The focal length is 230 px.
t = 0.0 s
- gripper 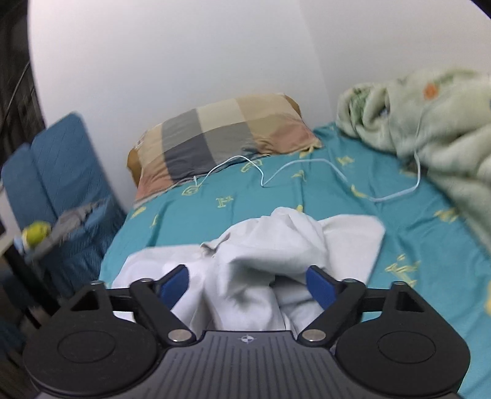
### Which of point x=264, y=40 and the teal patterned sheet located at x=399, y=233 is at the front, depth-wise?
teal patterned sheet located at x=399, y=233

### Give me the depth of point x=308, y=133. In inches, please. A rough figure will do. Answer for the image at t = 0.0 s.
32

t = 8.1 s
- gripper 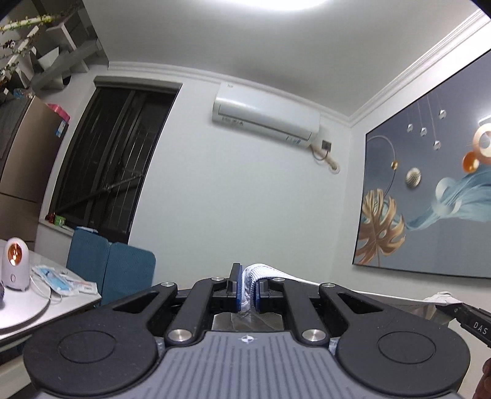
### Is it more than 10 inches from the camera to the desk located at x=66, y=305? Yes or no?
Yes

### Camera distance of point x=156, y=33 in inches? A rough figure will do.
47

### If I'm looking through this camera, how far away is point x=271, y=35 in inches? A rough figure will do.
46

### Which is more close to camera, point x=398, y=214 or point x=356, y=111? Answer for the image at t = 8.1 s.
point x=398, y=214

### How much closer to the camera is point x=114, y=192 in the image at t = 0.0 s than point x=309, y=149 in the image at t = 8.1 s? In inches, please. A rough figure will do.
27

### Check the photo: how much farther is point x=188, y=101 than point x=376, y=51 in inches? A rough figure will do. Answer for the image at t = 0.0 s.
13

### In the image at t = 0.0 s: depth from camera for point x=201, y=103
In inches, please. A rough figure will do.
39

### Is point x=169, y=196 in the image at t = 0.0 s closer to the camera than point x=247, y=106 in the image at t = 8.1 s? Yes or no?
Yes

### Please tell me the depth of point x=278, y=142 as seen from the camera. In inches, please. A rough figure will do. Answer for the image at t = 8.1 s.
68

